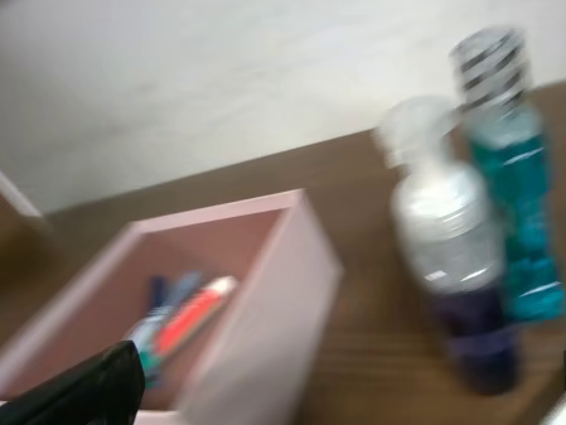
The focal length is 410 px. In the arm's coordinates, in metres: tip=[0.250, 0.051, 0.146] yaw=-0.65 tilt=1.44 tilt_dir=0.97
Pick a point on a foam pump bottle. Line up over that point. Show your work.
Foam pump bottle: pixel (449, 231)
Spot straight below the gripper: below the picture
Error right in the picture ~ 0.037 m
Error up in the picture ~ 0.088 m
Picture right, in the arm's axes = (cos(yaw), sin(yaw)) = (cos(-0.65), sin(-0.65)) = (0.796, -0.605)
Picture up, in the arm's axes = (-sin(yaw), cos(yaw)) = (0.605, 0.796)
Move = error right * picture right + error up * picture up = 0.037 * (0.796, -0.605) + 0.088 * (0.605, 0.796) = (0.083, 0.048) m
Target = tip + move = (0.250, 0.051) + (0.083, 0.048) = (0.333, 0.099) m
Distance to move = sqrt(0.083**2 + 0.048**2) = 0.096 m
Lined up before moving (within 0.02 m)? 0.096 >= 0.02, so no
